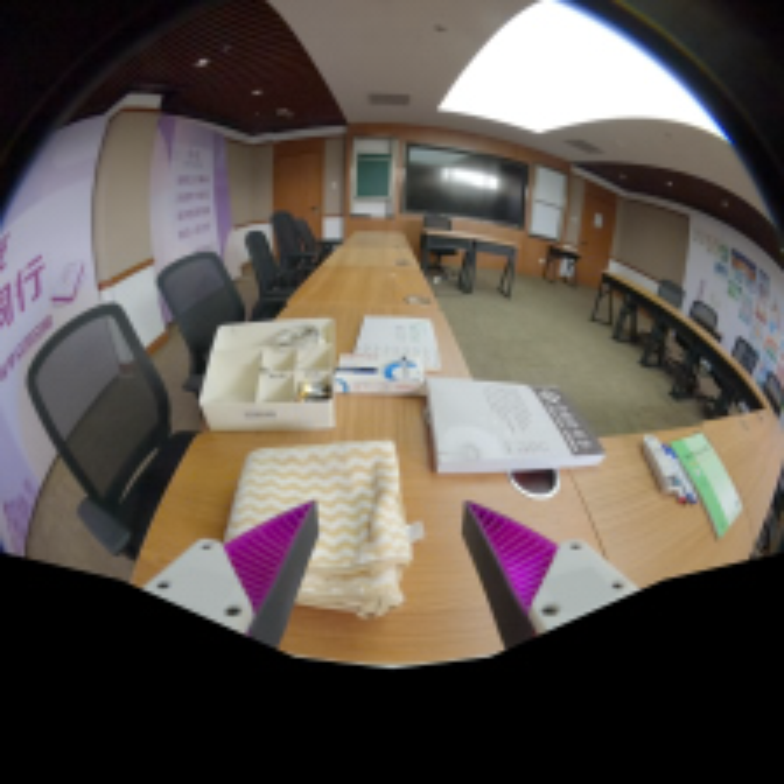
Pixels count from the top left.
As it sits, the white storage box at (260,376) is 10.8 centimetres tall.
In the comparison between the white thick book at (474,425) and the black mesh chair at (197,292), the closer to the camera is the white thick book.
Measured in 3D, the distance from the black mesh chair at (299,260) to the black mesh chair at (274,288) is 66.5 centimetres.
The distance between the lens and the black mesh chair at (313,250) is 263.9 centimetres.
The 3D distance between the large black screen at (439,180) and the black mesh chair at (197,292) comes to 499.1 centimetres.
